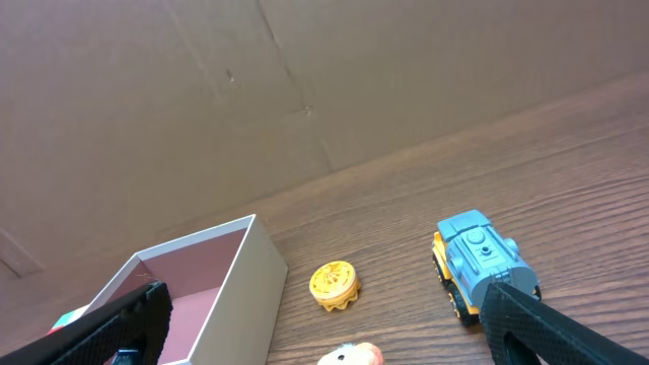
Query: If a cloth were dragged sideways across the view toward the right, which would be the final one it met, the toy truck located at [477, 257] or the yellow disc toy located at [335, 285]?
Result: the toy truck
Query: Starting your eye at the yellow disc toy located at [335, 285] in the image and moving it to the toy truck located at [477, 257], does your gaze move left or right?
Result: right
